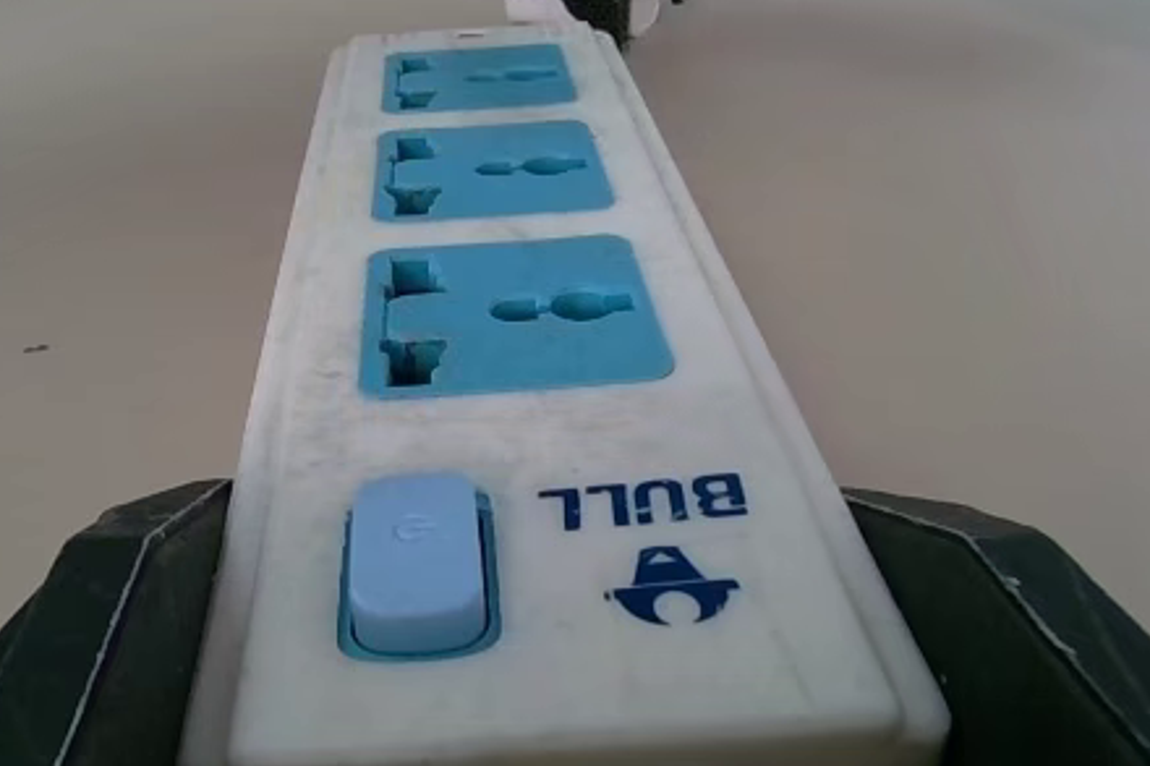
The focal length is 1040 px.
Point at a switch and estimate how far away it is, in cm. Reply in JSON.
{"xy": [414, 537], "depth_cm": 8.2}
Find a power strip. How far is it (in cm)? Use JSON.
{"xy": [558, 657], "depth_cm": 7.5}
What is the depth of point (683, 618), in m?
0.08
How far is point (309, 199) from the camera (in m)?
0.15
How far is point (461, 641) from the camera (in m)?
0.08
